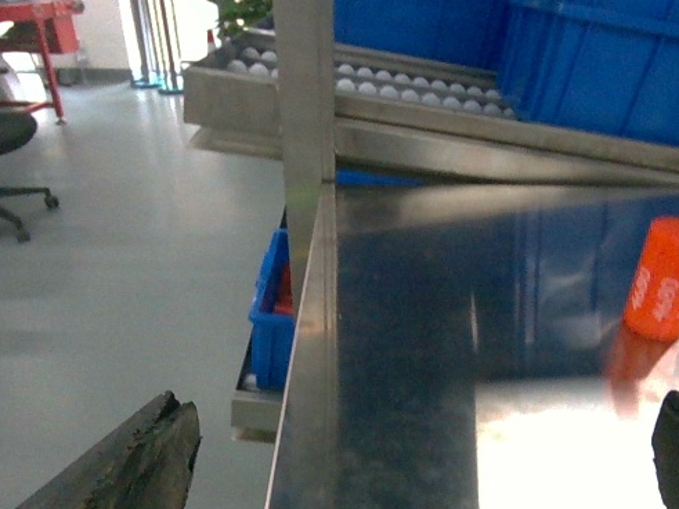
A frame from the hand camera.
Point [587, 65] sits 29.7 in from the camera.
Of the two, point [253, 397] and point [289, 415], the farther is point [253, 397].
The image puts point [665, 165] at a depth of 30.2 in.
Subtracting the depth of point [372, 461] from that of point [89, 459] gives -9.0 in.
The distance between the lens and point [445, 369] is 15.2 in.
